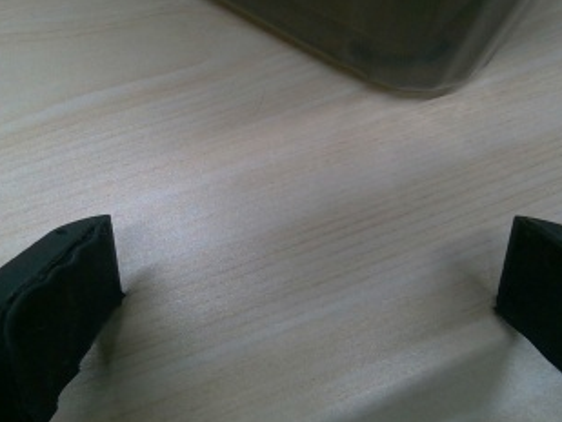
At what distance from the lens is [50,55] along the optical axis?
13.6 centimetres

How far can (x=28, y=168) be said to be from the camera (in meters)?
0.119

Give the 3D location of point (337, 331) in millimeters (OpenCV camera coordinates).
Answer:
(15, 31, 103)

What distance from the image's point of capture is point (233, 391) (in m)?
0.096

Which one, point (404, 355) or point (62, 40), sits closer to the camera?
point (404, 355)

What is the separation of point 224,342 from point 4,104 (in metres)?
0.107

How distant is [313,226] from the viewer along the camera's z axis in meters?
0.114

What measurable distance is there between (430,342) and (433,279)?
0.056 ft

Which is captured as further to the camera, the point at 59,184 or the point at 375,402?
the point at 59,184

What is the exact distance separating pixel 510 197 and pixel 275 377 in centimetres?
8.6

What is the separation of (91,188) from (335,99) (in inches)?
3.21

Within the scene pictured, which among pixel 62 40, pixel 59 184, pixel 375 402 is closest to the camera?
pixel 375 402

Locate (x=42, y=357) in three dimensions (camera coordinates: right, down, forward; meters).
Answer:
(-0.039, 0.024, 0.063)

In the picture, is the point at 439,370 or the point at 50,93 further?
the point at 50,93

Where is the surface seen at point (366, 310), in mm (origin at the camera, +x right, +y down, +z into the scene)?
(23, 26, 105)

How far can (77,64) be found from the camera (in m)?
0.135

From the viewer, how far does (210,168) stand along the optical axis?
4.74 inches

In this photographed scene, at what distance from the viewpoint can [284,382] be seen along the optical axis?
9.7cm

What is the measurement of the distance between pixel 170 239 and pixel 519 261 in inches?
3.40

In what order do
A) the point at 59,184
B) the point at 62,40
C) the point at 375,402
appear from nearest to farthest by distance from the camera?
1. the point at 375,402
2. the point at 59,184
3. the point at 62,40

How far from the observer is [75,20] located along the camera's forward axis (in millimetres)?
142

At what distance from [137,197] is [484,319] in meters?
0.102

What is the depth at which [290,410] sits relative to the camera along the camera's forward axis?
0.095 metres
